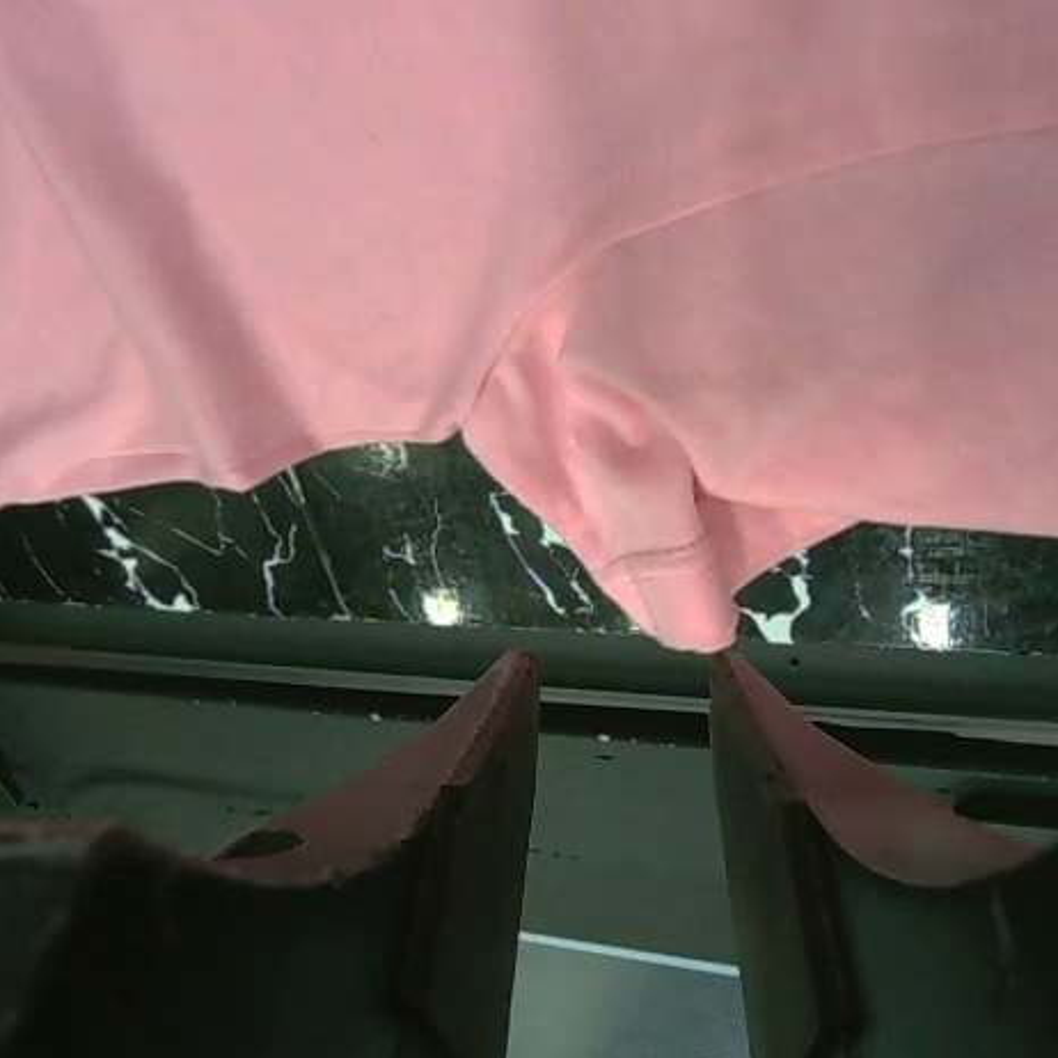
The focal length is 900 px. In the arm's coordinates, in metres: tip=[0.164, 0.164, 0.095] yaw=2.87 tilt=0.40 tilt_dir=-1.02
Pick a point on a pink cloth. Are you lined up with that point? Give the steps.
Pink cloth: pixel (749, 275)
Where the gripper would land: (723, 452)
Error right in the image ≈ 0.003 m
Error up in the image ≈ 0.042 m
Image right, in the arm's axes = (cos(yaw), sin(yaw)) = (cos(2.87), sin(2.87)) = (-0.963, 0.268)
Image up, in the arm's axes = (-sin(yaw), cos(yaw)) = (-0.268, -0.963)
Move = error right × image right + error up × image up = 0.003 × (-0.963, 0.268) + 0.042 × (-0.268, -0.963) = (-0.014, -0.040) m
Goal = tip + move = (0.164, 0.164) + (-0.014, -0.040) = (0.150, 0.124) m
Length of the move = √((-0.014)² + (-0.040)²) = 0.042 m
Lined up (within 0.02 m)? 0.042 ≥ 0.02, so no
